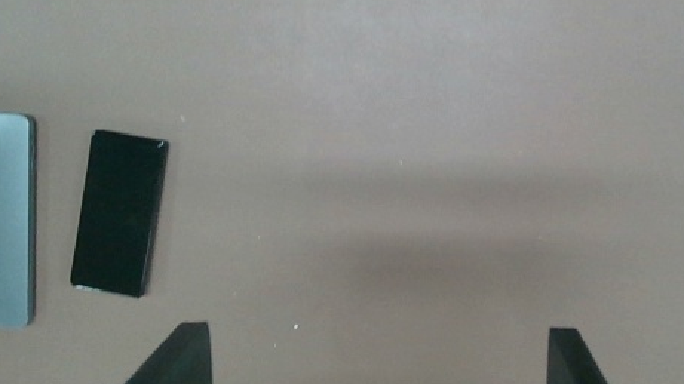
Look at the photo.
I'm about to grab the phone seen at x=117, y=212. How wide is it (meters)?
Roughly 0.076 m.
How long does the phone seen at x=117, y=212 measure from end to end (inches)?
Roughly 6.1 in.
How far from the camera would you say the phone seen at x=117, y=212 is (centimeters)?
Roughly 55.3 cm.
